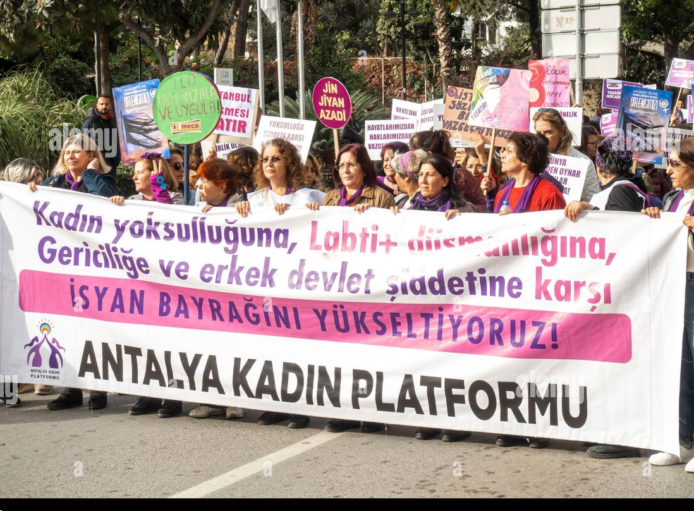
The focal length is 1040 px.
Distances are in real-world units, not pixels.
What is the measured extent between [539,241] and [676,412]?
3.84 ft

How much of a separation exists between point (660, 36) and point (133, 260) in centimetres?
3438

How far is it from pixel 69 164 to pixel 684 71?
12.1 m

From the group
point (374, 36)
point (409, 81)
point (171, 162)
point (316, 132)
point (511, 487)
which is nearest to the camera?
point (511, 487)

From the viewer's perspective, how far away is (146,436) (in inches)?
250

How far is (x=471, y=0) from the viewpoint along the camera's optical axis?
110 ft

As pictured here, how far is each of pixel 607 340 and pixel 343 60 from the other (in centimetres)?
2706

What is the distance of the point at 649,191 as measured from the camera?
9.51m

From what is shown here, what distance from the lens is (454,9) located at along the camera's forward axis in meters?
29.6

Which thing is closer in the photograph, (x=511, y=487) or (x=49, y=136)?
(x=511, y=487)

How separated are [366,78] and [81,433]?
28.5m

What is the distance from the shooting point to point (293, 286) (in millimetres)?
6417

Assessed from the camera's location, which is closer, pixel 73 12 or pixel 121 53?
pixel 73 12

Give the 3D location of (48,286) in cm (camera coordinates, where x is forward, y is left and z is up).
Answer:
(714, 203, -21)

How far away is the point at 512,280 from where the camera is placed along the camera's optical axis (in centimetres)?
586

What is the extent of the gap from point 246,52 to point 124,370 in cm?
4555

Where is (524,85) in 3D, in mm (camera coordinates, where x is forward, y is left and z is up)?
(10896, -1862, 1789)

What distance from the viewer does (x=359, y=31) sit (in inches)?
1838

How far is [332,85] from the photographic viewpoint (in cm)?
1230

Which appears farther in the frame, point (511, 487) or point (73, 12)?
point (73, 12)

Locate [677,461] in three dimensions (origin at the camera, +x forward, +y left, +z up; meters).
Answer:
(5.60, -1.79, -1.11)

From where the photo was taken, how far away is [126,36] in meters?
27.9

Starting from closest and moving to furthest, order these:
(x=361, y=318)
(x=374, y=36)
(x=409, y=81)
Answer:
(x=361, y=318)
(x=409, y=81)
(x=374, y=36)
